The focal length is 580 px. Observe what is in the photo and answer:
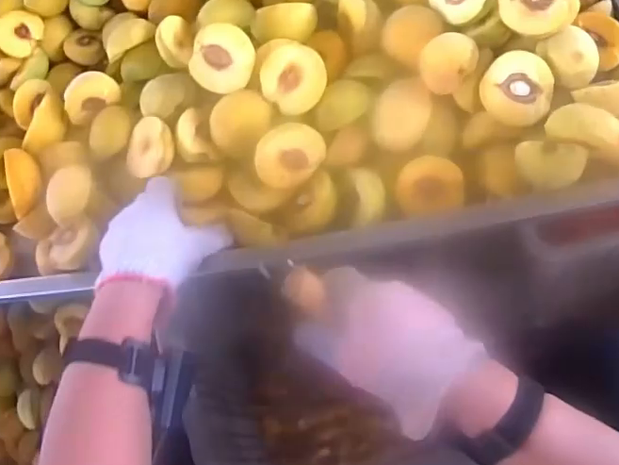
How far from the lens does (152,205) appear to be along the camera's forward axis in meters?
0.523

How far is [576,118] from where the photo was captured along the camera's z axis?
0.451m

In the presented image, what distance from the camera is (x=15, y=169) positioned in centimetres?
58.0

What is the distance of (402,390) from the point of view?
1.219 feet

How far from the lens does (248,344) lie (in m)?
0.890

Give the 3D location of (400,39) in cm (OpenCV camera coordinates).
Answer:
(9.1, -19.5, 55.8)

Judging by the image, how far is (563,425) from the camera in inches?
13.44

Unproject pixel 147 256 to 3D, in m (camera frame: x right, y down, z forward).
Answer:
(-0.138, 0.023, 0.479)

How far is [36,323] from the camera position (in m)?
0.876

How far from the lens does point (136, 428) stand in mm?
406

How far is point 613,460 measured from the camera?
315 millimetres
